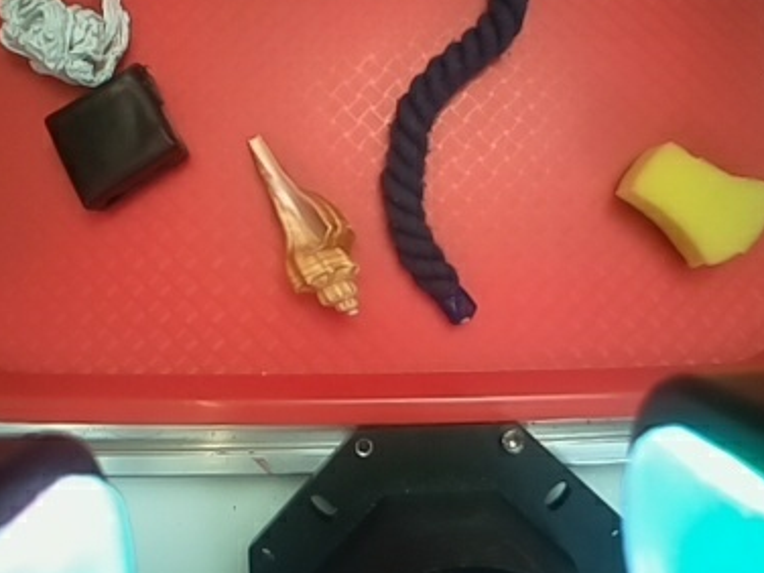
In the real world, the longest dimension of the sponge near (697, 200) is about 6cm.
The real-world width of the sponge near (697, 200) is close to 4cm.
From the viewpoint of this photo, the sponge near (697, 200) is 26cm away.
